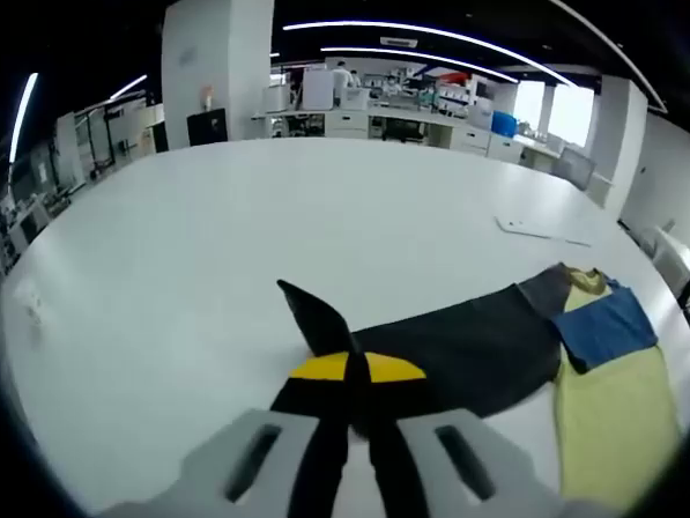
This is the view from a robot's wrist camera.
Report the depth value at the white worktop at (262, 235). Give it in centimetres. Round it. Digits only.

35

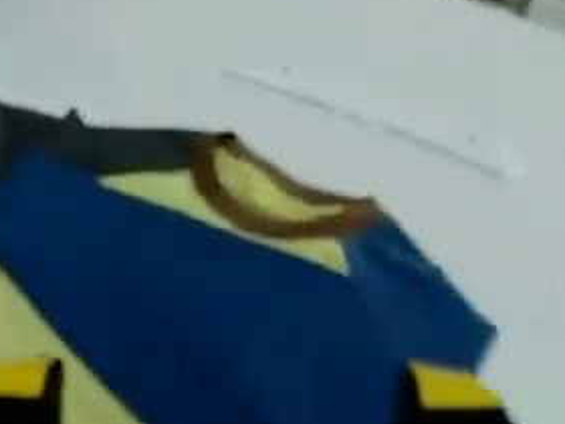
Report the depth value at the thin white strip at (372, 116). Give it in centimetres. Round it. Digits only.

37

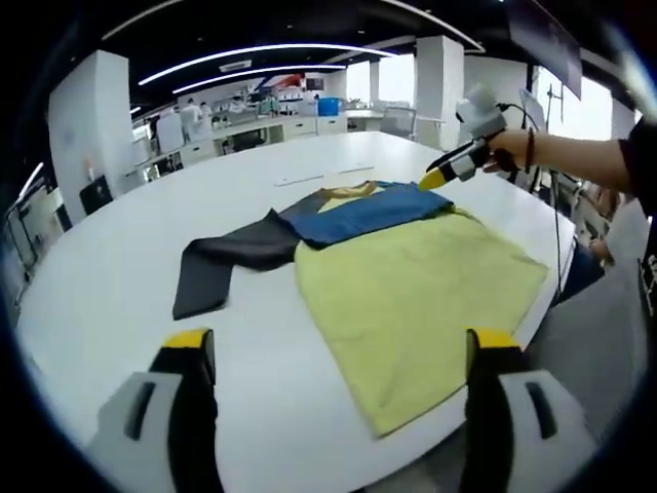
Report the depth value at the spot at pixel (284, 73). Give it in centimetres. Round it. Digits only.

514

